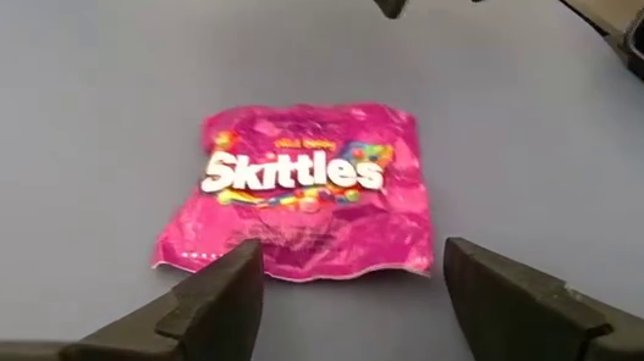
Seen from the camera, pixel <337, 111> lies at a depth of 14.6 centimeters.
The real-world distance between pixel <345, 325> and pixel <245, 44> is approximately 14.5 centimeters.
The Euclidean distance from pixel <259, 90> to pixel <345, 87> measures 3.6 centimeters.
